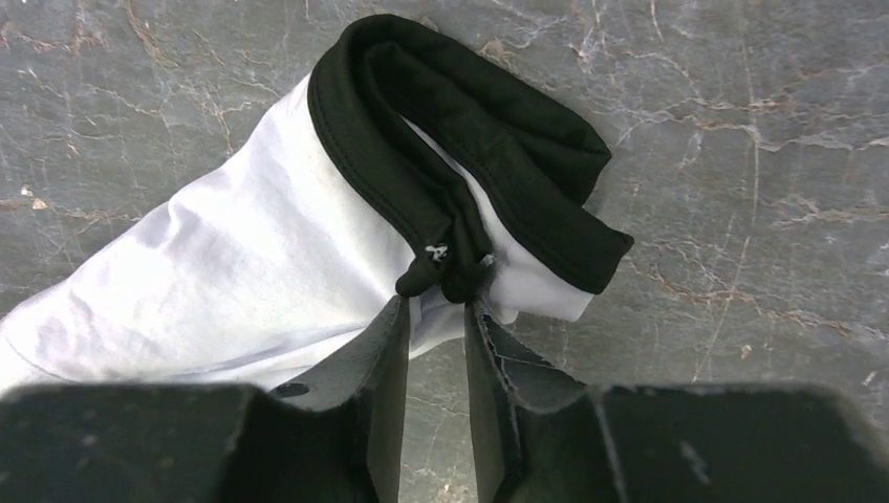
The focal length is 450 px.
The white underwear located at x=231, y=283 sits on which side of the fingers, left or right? left
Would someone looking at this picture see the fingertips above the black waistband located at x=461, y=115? no
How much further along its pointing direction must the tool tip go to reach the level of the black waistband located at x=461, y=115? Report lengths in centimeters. 4
